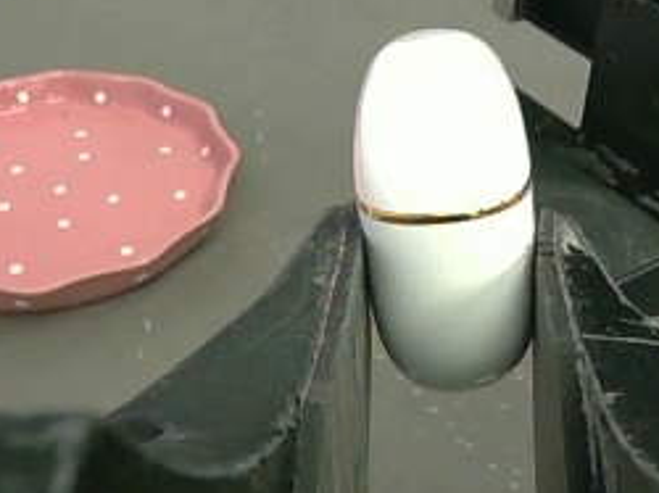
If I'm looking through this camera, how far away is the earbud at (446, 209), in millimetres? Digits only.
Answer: 123
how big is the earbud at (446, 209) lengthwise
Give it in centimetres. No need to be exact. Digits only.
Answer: 5
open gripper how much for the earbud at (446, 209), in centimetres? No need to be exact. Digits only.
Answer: 2
